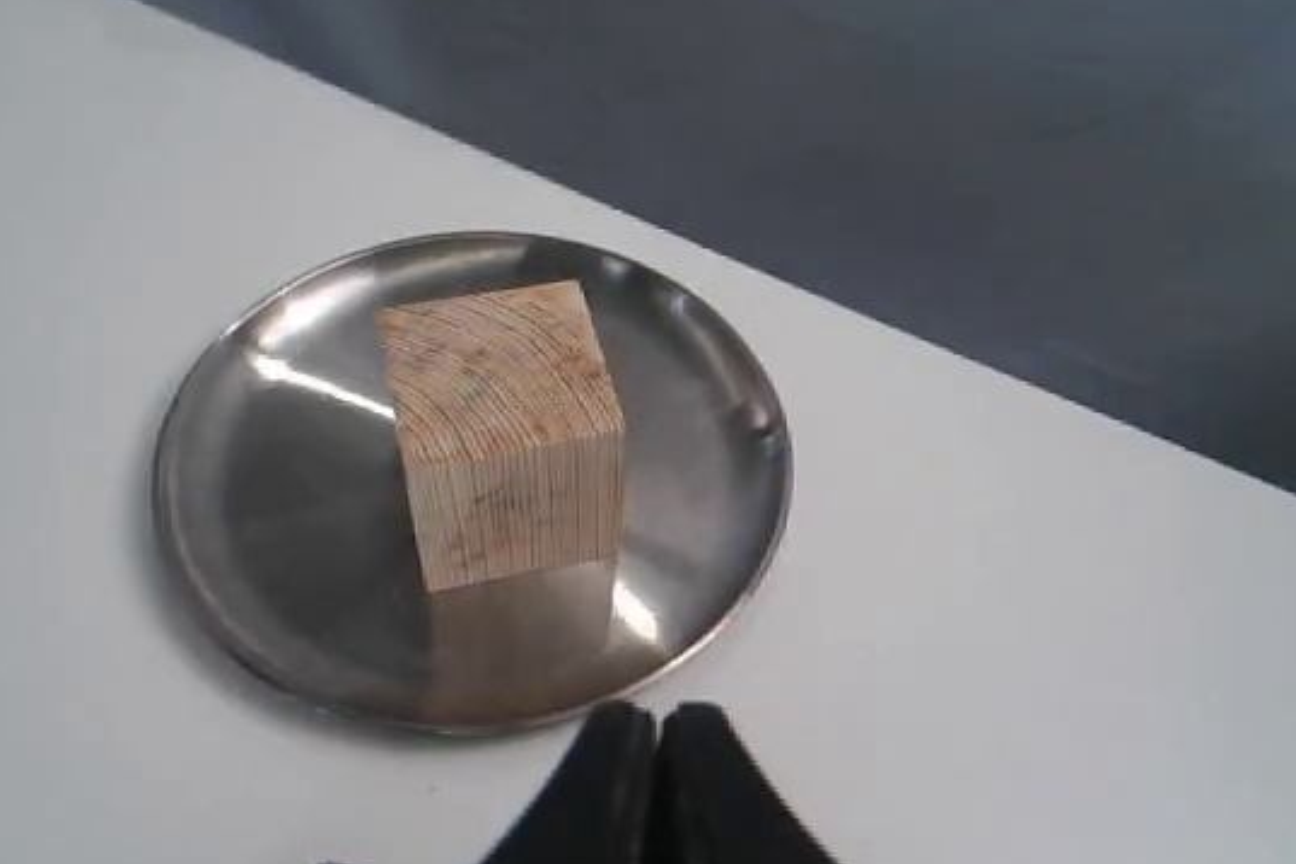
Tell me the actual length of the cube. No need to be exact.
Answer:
111 mm.
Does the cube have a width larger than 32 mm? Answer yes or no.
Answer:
Yes.
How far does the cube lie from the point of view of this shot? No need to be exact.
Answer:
433 mm.
